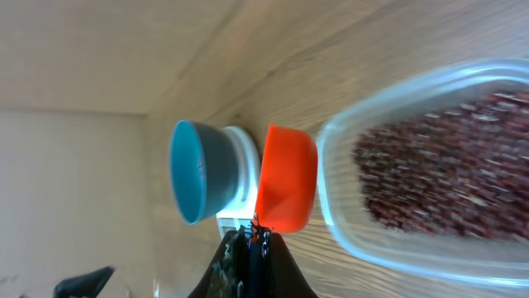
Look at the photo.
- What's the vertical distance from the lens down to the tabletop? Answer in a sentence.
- It's 243 millimeters up.
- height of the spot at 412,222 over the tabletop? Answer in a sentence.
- Its height is 34 millimeters.
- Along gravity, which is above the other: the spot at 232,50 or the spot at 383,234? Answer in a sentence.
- It's the spot at 383,234.
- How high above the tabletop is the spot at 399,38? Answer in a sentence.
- Its height is 0 millimeters.
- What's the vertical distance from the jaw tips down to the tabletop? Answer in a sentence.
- The tips are 191 millimeters up.
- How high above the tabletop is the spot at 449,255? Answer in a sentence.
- It's 31 millimeters up.
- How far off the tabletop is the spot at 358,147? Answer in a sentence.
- Its height is 39 millimeters.
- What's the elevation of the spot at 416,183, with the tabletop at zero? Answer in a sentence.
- It's 34 millimeters up.
